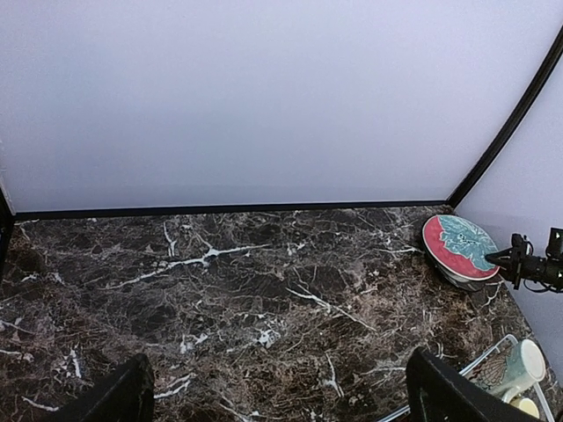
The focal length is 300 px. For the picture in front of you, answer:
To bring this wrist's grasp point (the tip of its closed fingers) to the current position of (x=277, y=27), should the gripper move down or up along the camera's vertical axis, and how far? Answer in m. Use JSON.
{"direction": "up", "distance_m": 0.304}

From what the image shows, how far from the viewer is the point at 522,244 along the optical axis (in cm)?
53.8

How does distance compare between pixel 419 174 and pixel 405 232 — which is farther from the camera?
pixel 419 174

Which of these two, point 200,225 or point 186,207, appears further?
point 186,207

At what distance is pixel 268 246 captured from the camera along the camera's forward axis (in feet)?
1.72

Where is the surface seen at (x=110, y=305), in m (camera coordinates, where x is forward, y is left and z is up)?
(0.364, 0.228, -0.130)

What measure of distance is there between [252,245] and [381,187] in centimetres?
37.9

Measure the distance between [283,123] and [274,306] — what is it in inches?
11.50

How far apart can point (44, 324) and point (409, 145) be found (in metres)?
0.76

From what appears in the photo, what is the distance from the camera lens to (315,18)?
358mm

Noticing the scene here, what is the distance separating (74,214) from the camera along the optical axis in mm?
441

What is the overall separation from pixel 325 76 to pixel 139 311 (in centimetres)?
44.4

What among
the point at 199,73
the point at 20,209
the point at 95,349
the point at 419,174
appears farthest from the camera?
the point at 419,174

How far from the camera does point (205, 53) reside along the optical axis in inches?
13.99

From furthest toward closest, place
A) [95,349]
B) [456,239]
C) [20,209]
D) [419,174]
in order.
[419,174]
[456,239]
[20,209]
[95,349]

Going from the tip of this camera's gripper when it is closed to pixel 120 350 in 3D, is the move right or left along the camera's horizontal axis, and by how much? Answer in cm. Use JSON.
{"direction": "left", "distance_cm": 20.2}

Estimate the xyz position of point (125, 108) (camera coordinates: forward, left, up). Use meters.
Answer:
(0.374, 0.210, 0.146)

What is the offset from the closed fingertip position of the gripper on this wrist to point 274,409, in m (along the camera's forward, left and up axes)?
(0.241, 0.002, -0.200)

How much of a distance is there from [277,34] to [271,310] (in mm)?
397

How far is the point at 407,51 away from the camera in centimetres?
43.7

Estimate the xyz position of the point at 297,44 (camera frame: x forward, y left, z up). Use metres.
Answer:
(0.384, -0.033, 0.239)

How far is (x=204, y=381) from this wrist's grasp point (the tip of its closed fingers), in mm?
307

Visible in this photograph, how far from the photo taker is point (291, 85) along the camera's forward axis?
43.5 centimetres

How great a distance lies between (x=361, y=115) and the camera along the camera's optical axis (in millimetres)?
519

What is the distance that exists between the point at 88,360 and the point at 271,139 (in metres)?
0.44

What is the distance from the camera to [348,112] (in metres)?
0.51

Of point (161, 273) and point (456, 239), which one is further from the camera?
point (456, 239)
